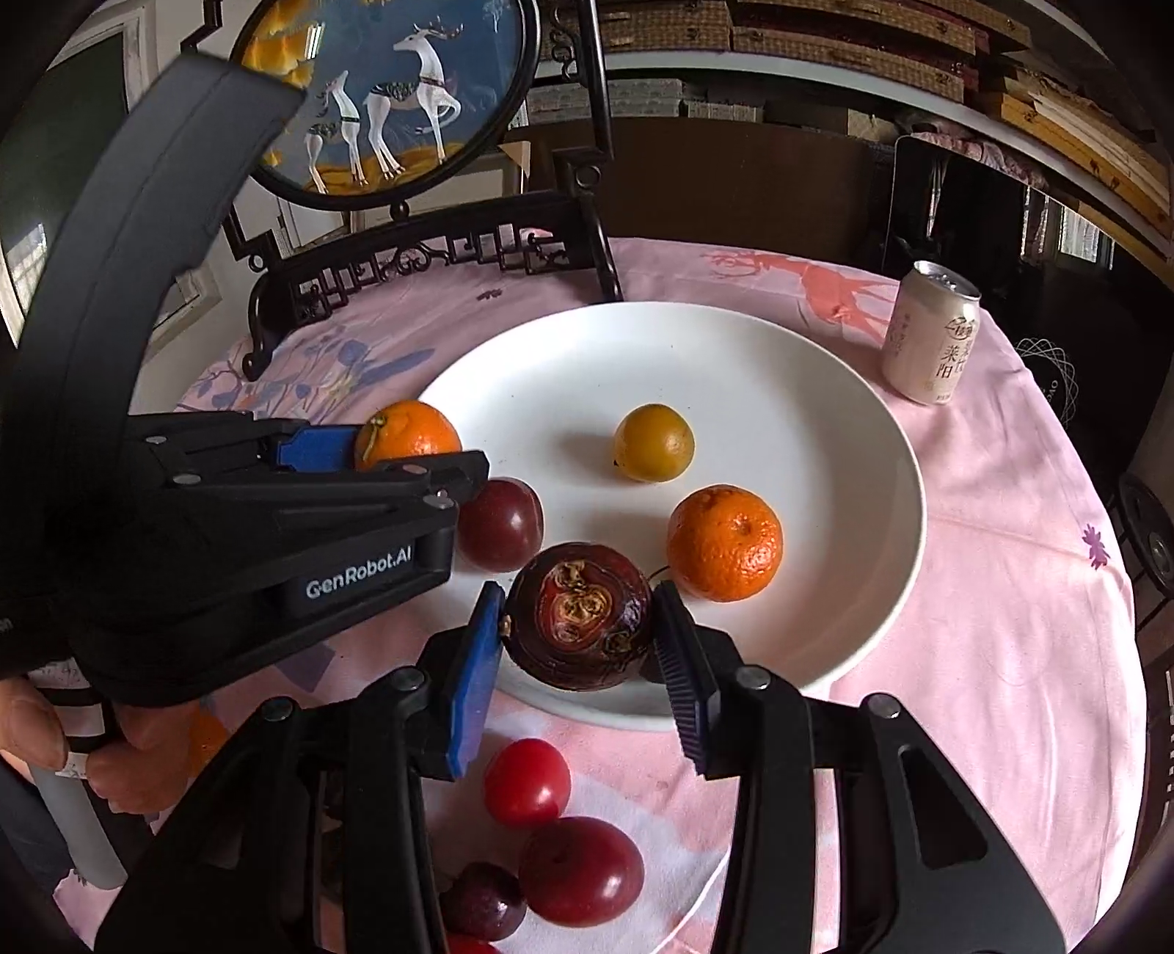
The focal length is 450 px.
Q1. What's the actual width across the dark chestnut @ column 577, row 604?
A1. Maybe 3.4 centimeters.

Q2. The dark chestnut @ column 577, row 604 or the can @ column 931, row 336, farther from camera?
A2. The can.

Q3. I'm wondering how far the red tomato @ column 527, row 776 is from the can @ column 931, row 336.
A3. Roughly 32.0 centimeters.

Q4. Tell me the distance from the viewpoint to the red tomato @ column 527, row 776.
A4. Looks like 11.8 centimeters.

